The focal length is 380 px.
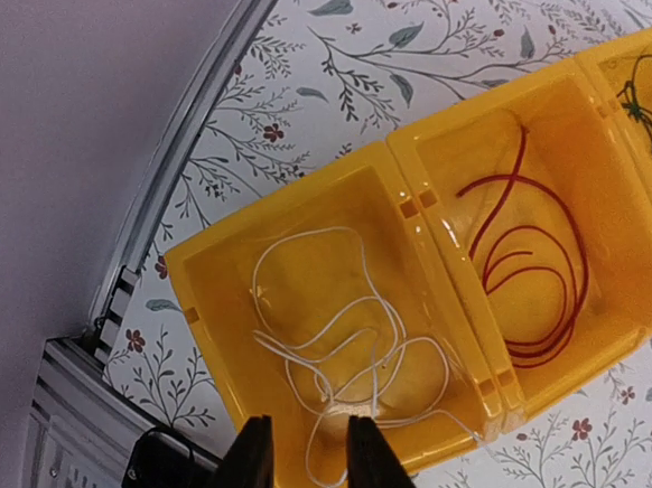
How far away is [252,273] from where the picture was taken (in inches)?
9.54

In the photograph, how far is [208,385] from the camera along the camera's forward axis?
24.9cm

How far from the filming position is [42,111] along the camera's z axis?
7.27 inches

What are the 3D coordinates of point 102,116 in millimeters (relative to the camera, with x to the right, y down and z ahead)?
(-165, -94, 239)

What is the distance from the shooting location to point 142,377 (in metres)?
0.26

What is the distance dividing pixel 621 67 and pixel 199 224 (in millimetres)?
301

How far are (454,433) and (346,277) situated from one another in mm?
116

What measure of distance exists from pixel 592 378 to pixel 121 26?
0.38 meters

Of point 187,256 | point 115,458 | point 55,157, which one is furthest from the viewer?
point 115,458

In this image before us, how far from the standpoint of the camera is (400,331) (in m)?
0.23

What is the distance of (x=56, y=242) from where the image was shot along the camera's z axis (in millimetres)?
246

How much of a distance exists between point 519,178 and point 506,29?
0.403 ft

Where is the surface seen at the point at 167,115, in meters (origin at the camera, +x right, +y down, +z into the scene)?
(-0.141, -0.115, 0.307)

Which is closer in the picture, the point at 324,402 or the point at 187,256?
the point at 187,256

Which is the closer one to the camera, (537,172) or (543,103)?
(543,103)

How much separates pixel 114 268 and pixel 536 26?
404mm

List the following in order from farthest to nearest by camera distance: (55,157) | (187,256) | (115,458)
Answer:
(115,458), (55,157), (187,256)

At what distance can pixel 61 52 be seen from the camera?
0.577 feet

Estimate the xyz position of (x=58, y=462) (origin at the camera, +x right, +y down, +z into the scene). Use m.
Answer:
(-0.251, 0.211, 0.260)

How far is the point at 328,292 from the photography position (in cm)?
24.0

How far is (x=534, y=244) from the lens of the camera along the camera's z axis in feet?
0.74

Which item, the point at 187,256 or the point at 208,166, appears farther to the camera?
the point at 208,166

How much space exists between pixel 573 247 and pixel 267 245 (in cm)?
20.6
